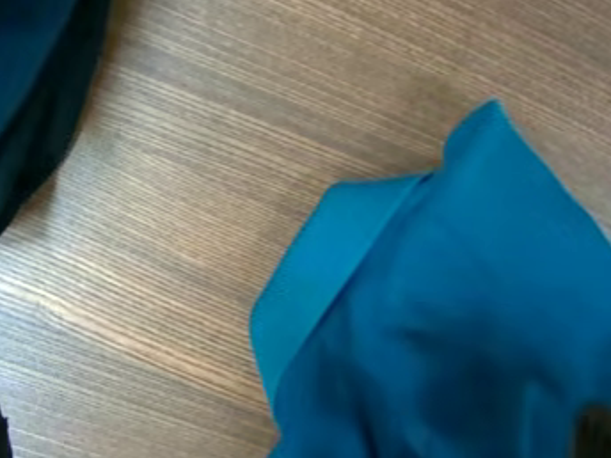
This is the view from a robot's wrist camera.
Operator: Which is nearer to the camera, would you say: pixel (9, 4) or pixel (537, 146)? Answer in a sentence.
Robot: Between pixel (9, 4) and pixel (537, 146), the one closer to the camera is pixel (9, 4).
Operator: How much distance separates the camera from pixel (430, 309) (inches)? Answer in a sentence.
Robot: The distance from the camera to pixel (430, 309) comes out to 11.7 in.
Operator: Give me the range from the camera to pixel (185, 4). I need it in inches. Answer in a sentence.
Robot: Relative to the camera, pixel (185, 4) sits at a depth of 11.2 in.
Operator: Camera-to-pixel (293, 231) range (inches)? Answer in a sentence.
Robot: The z-distance from the camera to pixel (293, 231) is 11.9 in.
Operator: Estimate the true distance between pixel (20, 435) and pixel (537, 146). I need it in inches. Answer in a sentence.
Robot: Pixel (20, 435) and pixel (537, 146) sit about 12.3 in from each other.
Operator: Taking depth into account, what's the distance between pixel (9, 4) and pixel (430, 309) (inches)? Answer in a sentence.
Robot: The Euclidean distance from pixel (9, 4) to pixel (430, 309) measures 9.3 in.
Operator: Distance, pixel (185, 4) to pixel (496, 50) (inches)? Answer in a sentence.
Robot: The distance from pixel (185, 4) to pixel (496, 50) is 6.5 in.
